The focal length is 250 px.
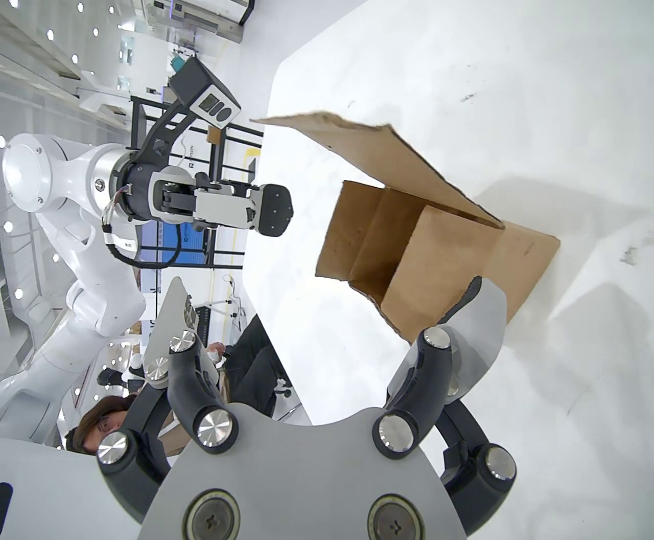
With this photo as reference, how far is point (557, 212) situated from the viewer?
135 millimetres

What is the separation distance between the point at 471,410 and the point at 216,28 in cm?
469.3

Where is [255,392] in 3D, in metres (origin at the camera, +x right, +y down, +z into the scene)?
(-0.229, 0.552, 1.069)

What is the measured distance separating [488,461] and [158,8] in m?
5.191

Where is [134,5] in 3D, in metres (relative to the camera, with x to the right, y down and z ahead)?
(-2.458, -3.778, 3.172)

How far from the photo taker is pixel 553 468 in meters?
0.128

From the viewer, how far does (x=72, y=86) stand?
403.0cm

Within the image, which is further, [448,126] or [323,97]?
[323,97]

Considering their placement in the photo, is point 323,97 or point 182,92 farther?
point 323,97

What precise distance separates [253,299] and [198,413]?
644 millimetres

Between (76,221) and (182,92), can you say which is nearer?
(182,92)

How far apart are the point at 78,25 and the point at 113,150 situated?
574.6 cm

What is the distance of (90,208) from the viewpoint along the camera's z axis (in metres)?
0.229

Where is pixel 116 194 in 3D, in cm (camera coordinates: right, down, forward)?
(-16.7, -6.3, 21.3)

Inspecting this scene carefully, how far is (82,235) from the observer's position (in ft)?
0.945

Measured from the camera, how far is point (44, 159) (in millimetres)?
209

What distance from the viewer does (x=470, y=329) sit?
0.074m

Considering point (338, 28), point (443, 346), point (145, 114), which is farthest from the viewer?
point (145, 114)

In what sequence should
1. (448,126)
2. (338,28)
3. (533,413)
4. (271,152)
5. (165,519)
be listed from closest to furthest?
(165,519) < (533,413) < (448,126) < (338,28) < (271,152)

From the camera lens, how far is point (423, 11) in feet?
0.712

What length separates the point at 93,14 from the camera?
10.453 ft

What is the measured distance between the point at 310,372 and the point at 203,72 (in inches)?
15.79

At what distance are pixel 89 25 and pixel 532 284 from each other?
594.4 centimetres
